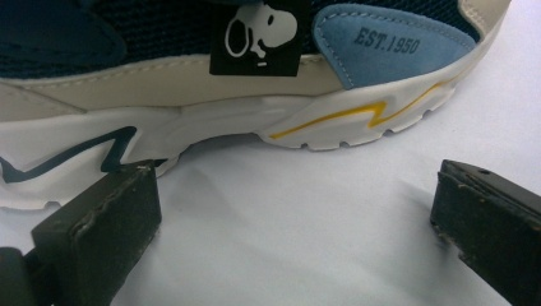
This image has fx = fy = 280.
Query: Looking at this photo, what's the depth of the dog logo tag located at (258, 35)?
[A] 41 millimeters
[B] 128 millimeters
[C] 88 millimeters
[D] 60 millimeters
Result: [D] 60 millimeters
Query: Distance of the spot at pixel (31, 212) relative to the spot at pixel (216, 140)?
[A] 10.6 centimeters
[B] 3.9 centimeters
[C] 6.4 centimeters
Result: [C] 6.4 centimeters
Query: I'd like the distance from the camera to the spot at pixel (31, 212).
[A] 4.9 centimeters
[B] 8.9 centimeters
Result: [B] 8.9 centimeters
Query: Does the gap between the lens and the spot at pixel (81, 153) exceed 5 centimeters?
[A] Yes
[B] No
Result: [A] Yes
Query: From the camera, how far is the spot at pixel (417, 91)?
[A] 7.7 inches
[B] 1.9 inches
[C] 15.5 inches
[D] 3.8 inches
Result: [D] 3.8 inches
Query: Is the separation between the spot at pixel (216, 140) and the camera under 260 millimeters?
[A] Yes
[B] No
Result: [A] Yes
